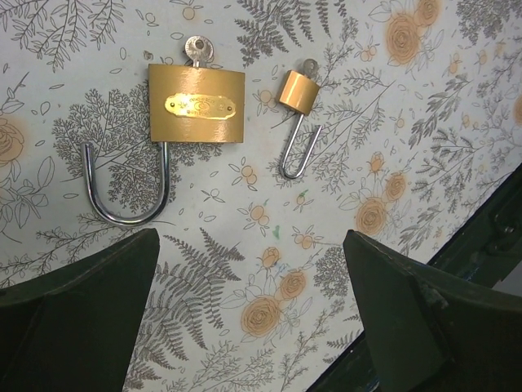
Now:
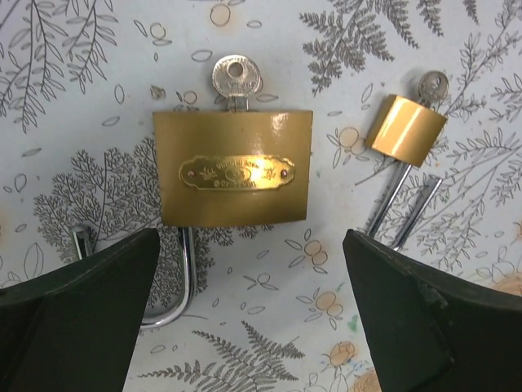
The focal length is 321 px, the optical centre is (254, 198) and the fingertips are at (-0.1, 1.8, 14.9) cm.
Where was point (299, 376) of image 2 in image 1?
[241, 277]
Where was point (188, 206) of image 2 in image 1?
[168, 126]
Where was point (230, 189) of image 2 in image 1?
[196, 117]
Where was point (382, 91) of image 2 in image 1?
[283, 69]
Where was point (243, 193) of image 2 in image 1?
[204, 120]
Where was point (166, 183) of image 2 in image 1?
[155, 110]
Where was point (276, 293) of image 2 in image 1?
[223, 205]
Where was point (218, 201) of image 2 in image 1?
[188, 124]
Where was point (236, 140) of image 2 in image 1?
[201, 85]
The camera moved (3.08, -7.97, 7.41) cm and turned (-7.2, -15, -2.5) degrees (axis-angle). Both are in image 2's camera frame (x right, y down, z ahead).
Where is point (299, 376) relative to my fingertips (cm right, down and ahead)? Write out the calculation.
Match in image 1: (241, 277)
Lens distortion: small
Corrected for the turn = (241, 277) rotated by (7.2, 15, 2.5) degrees = (323, 238)
Parallax in y = 238 - 376 = -138 px
Pixels from centre = 238 - 198 = 40 px
Depth = (focal length · move down - pixels from centre · move ahead) / parallax = (321 · (-7.97) - 40 · 7.41) / (-138) = (-2558.37 - 296.4) / (-138) = -2854.77 / (-138) = 20.7 cm
Right of the camera = (x - centre x) · depth / focal length = (299 - 254) · 20.7 / 321 = 2.9 cm
Down from the camera = (y - centre y) · depth / focal length = (376 - 198) · 20.7 / 321 = 11.5 cm
Offset = (right, down, depth) - fingertips = (2.9, 11.5, 20.7) - (-0.1, 1.8, 14.9) = (3.0, 9.7, 5.8) cm
Would the fingertips close on that exact spot? no
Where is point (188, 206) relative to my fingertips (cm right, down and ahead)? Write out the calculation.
Match in image 1: (168, 126)
Lens distortion: small
Corrected for the turn = (168, 126) rotated by (7.2, 15, 2.5) degrees = (257, 83)
Parallax in y = 83 - 206 = -123 px
Pixels from centre = 83 - 198 = -115 px
Depth = (focal length · move down - pixels from centre · move ahead) / parallax = (321 · (-7.97) - (-115) · 7.41) / (-123) = (-2558.37 - (-852.15)) / (-123) = -1706.22 / (-123) = 13.9 cm
Right of the camera = (x - centre x) · depth / focal length = (188 - 254) · 13.9 / 321 = -2.9 cm
Down from the camera = (y - centre y) · depth / focal length = (206 - 198) · 13.9 / 321 = 0.3 cm
Offset = (right, down, depth) - fingertips = (-2.9, 0.3, 13.9) - (-0.1, 1.8, 14.9) = (-2.8, -1.5, -1.0) cm
Would the fingertips close on that exact spot? maybe
